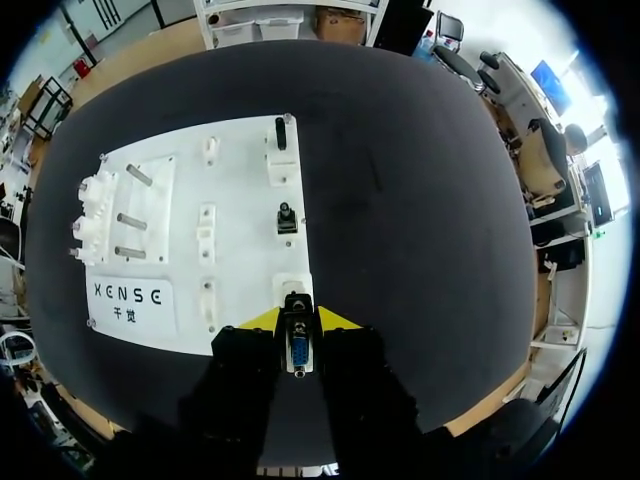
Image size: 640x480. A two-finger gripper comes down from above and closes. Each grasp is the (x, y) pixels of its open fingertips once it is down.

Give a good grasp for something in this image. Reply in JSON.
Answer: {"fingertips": [[197, 151], [225, 147]]}

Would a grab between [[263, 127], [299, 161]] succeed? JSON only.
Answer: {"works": true}

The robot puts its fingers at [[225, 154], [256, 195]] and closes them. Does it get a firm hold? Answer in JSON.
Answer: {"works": false, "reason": "misses"}

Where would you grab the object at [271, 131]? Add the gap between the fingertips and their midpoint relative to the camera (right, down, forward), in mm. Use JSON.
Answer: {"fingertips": [[258, 143], [304, 143]], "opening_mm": 43, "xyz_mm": [-25, -84, 184]}

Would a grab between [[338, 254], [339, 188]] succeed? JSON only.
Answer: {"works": false, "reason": "misses"}

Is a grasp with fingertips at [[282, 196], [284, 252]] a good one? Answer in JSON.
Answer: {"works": true}

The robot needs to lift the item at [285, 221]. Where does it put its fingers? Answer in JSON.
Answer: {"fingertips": [[266, 223], [309, 223]]}

